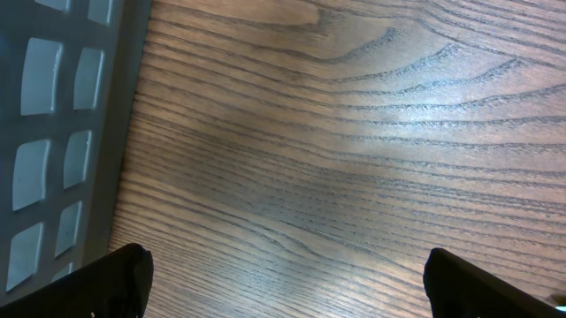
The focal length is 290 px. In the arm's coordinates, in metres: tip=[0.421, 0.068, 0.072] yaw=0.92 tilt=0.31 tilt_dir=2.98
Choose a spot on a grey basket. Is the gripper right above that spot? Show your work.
Grey basket: at (52, 132)
Spot straight below the gripper: (302, 193)
Offset right in the picture: about -0.089 m
Offset up in the picture: about 0.040 m
Picture right, in the arm's axes = (cos(yaw), sin(yaw)) = (cos(0.92), sin(0.92)) = (0.606, 0.796)
Picture up, in the arm's axes = (-sin(yaw), cos(yaw)) = (-0.796, 0.606)
Move = offset right * picture right + offset up * picture up = -0.089 * (0.606, 0.796) + 0.040 * (-0.796, 0.606) = (-0.086, -0.047) m
New position = tip + move = (0.421, 0.068) + (-0.086, -0.047) = (0.335, 0.021) m
Distance to move = sqrt((-0.086)^2 + (-0.047)^2) = 0.098 m
Lined up (within 0.02 m)? 0.098 >= 0.02, so no
